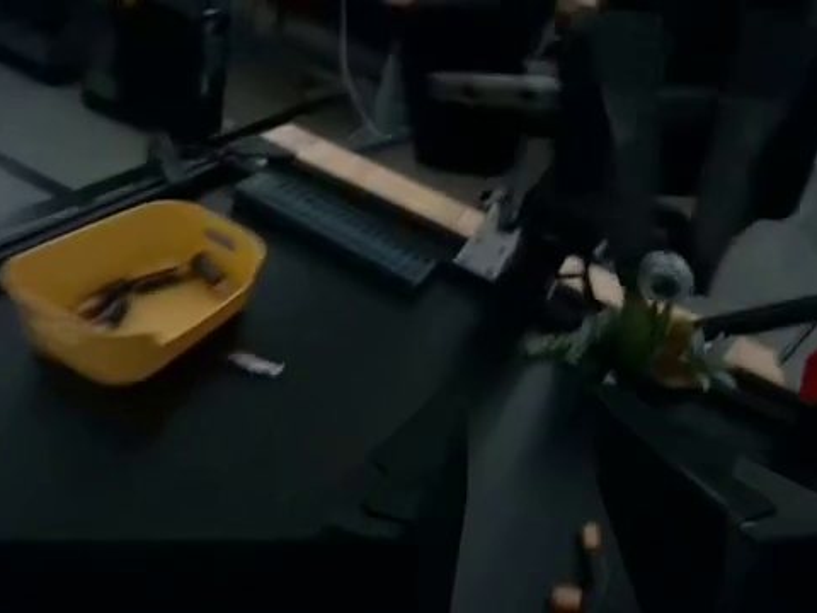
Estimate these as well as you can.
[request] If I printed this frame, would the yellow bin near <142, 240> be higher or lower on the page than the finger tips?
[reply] Higher
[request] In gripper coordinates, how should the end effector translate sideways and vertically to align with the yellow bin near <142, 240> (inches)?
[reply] Left 11.1 in, then down 1.7 in
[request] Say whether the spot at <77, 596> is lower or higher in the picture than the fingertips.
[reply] Lower
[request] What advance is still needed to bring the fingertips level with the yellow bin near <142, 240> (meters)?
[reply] Roughly 0.337 m
